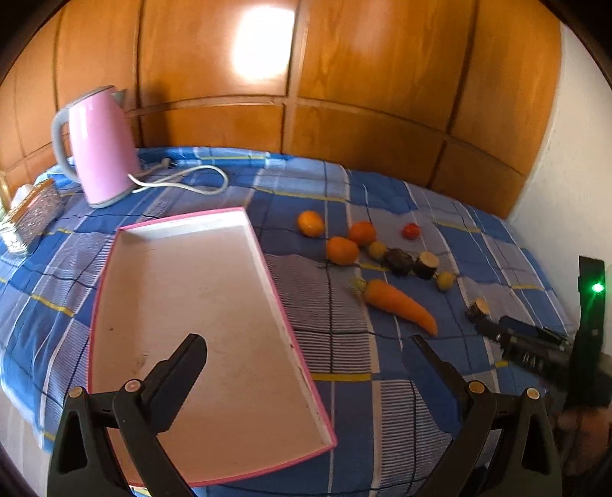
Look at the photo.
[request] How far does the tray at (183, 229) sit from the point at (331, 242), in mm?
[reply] 198 mm
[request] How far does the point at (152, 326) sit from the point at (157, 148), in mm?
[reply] 486 mm
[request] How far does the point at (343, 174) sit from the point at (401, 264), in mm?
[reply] 246 mm
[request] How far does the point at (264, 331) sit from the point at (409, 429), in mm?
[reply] 166 mm
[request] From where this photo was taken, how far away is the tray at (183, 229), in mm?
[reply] 288 mm
